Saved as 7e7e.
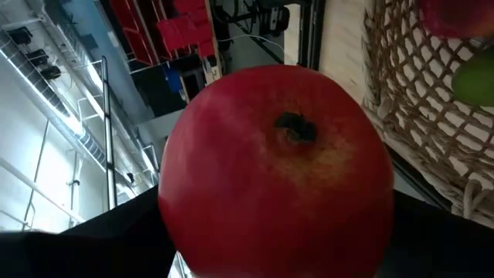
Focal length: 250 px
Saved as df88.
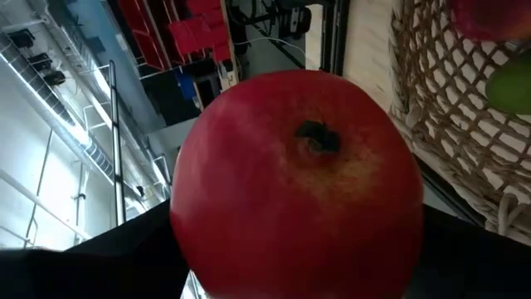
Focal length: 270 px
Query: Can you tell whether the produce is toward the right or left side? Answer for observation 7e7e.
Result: right
